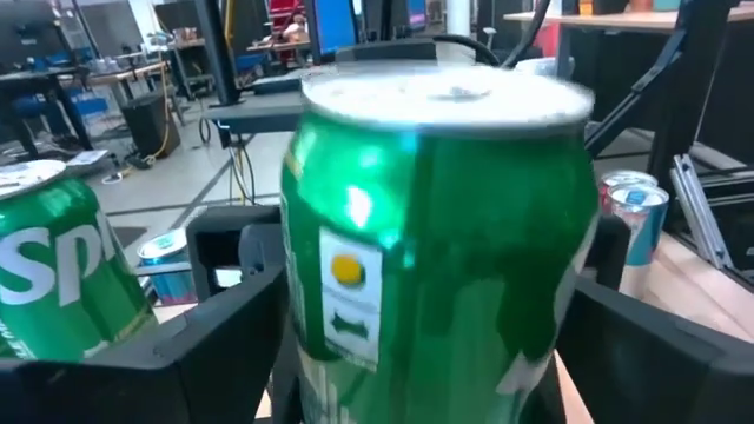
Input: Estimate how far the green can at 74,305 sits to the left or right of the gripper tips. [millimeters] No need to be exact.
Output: Looks like 164 mm to the left.
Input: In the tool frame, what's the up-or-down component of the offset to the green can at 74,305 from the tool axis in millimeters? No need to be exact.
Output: Moving 52 mm down aligns it.
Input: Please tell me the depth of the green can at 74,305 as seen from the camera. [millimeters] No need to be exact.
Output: Looks like 189 mm.
